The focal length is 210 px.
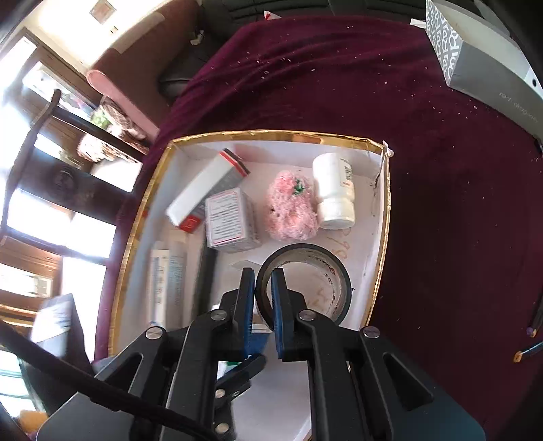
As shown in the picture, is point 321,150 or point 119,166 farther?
point 119,166

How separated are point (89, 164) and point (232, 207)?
2.58 meters

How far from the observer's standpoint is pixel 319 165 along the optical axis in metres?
0.16

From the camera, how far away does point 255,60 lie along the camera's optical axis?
0.26 metres

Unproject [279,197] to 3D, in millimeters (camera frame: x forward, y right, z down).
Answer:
(159, 12, -22)

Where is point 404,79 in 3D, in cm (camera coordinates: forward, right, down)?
(17.7, 18.4, -19.2)

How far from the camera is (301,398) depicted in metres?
0.14

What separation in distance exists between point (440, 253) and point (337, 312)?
11.2 cm

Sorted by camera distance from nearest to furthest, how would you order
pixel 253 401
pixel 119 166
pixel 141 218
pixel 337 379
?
pixel 337 379 → pixel 253 401 → pixel 141 218 → pixel 119 166

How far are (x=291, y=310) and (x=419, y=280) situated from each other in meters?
0.13

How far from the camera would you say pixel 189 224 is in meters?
0.20

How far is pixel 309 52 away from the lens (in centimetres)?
23.6

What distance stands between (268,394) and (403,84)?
377mm

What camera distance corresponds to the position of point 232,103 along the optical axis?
0.803 feet

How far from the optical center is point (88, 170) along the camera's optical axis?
169.2 cm

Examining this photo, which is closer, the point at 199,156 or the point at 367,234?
the point at 367,234

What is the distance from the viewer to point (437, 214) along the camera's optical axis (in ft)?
0.46
